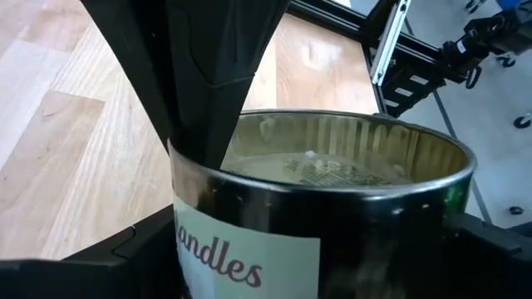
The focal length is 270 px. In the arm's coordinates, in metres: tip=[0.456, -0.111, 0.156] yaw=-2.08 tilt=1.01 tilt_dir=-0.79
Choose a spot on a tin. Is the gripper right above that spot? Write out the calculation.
Tin: at (332, 167)
Going straight down, the gripper lands at: (206, 270)
Error right in the picture ≈ 0.020 m
Error up in the picture ≈ 0.018 m
Picture right, in the arm's axes = (cos(yaw), sin(yaw)) = (cos(-2.08), sin(-2.08)) = (-0.487, -0.873)
Picture up, in the arm's axes = (-sin(yaw), cos(yaw)) = (0.873, -0.487)
Move = error right * picture right + error up * picture up = 0.020 * (-0.487, -0.873) + 0.018 * (0.873, -0.487) = (0.006, -0.026) m
New position = tip + move = (0.456, -0.111) + (0.006, -0.026) = (0.462, -0.137) m
Distance to move = sqrt(0.006^2 + (-0.026)^2) = 0.027 m
Lined up (within 0.02 m)? 0.027 >= 0.02, so no
